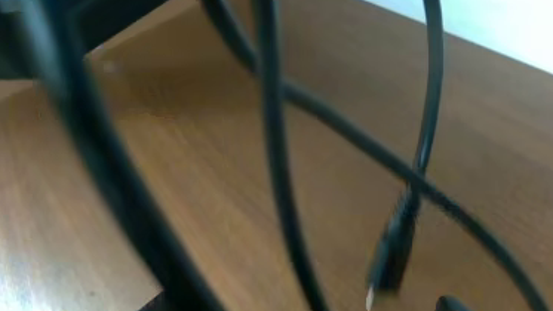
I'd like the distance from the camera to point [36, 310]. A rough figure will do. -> The estimated depth of point [36, 310] from the camera is 21 inches.
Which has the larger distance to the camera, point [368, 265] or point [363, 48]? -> Comparing how far point [368, 265] and point [363, 48] are from the camera, the farther is point [363, 48].
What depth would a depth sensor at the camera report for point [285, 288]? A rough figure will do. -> Looking through the camera, point [285, 288] is about 19 inches away.
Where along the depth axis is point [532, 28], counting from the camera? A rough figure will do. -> In this image, the depth of point [532, 28] is roughly 24 inches.
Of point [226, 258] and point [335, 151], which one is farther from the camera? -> Of point [335, 151] and point [226, 258], the one sitting further away is point [335, 151].
